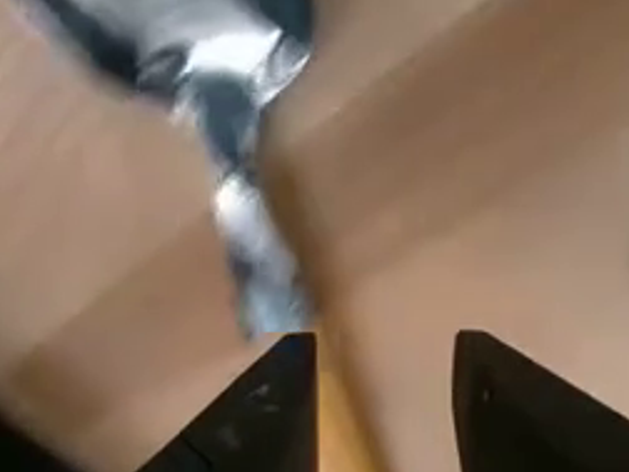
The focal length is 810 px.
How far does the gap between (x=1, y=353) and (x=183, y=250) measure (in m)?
0.059

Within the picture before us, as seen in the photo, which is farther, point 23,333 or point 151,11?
point 23,333

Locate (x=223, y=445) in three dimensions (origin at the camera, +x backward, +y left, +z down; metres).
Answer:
(-0.070, 0.008, 0.018)

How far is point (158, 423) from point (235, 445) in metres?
0.109

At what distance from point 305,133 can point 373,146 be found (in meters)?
0.010

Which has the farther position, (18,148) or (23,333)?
(23,333)

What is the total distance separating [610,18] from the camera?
10.1cm

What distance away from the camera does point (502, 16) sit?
0.104 metres

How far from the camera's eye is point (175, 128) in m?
0.127

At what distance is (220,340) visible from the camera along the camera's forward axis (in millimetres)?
154

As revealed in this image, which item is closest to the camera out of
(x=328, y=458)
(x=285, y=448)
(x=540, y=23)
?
(x=285, y=448)

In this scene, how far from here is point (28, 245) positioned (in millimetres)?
151

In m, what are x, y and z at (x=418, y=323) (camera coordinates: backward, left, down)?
(-0.140, -0.018, 0.015)

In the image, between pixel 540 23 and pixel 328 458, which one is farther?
pixel 328 458

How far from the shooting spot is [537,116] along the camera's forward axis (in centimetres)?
11.2

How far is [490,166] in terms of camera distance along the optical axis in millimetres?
118

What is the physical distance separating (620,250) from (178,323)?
0.080 m

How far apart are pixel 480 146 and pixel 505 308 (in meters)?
0.031

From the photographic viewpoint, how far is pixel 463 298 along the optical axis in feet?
0.439

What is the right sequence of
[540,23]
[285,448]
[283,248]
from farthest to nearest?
[283,248], [540,23], [285,448]

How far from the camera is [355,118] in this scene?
118 mm

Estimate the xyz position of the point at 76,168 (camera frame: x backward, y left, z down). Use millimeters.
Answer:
(-137, 41, -11)

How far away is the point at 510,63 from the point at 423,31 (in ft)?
0.041
